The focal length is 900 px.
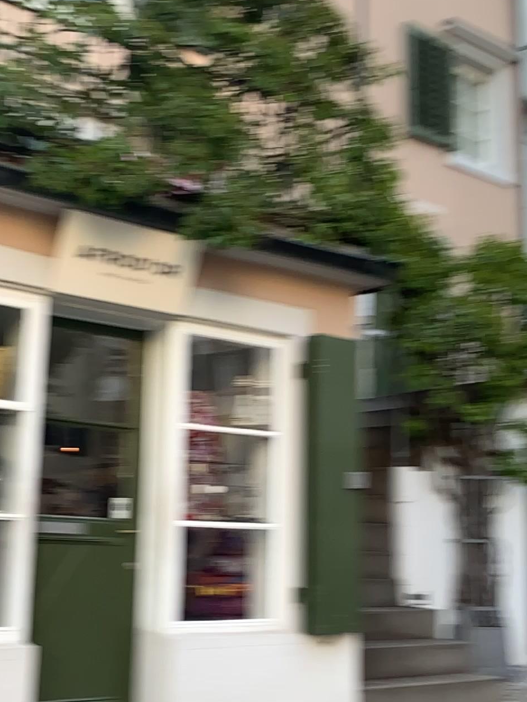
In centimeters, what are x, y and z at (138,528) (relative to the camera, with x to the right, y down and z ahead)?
(-66, 93, 465)

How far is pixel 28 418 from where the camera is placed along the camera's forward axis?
4208 mm

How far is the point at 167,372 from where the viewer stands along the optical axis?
4728mm

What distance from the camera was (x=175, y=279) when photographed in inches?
184

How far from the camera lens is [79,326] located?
4787mm

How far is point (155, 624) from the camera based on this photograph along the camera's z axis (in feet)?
14.5

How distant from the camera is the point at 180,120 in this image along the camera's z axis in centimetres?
449

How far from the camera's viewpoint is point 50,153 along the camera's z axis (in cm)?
406

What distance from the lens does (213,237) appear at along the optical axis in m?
4.56

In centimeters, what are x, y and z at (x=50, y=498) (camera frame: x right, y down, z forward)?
(-109, 75, 448)

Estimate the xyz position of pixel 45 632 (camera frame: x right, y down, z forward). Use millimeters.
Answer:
(-1091, 1413, 4360)

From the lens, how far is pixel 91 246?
173 inches
